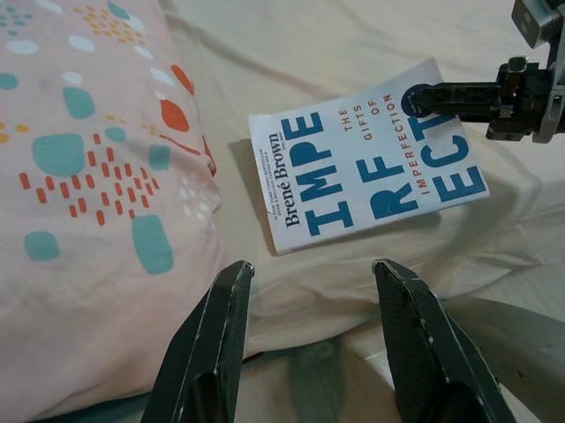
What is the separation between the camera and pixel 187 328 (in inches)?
3.13

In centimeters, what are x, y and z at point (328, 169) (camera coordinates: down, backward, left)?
(-4.2, -35.3, -4.1)

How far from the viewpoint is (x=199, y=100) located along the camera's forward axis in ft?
1.375

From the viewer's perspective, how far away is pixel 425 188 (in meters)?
0.331

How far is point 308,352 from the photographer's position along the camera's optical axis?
68.6 centimetres

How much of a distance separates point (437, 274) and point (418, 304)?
0.395 metres

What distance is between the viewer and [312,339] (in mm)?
433

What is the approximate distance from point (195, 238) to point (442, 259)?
0.976 feet

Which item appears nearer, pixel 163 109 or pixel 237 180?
pixel 163 109

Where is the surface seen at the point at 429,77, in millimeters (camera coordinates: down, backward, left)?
(-132, -350, -139)

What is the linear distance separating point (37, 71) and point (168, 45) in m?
0.175

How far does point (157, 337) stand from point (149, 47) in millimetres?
267

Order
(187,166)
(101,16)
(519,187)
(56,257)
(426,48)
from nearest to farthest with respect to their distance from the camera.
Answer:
1. (56,257)
2. (187,166)
3. (101,16)
4. (519,187)
5. (426,48)

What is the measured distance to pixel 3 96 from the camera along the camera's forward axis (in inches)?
8.47

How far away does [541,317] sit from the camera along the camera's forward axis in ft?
1.217

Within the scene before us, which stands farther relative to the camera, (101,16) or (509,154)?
(509,154)

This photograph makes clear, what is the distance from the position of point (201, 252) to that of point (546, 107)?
287mm

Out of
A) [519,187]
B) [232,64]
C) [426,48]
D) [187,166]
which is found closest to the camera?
[187,166]

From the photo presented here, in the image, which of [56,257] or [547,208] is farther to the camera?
[547,208]

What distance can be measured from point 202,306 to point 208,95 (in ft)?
1.253

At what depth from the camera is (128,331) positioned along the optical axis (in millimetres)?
212

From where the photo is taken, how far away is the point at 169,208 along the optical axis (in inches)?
9.36

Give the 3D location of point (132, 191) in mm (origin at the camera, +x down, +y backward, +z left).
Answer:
(-13, -224, 95)
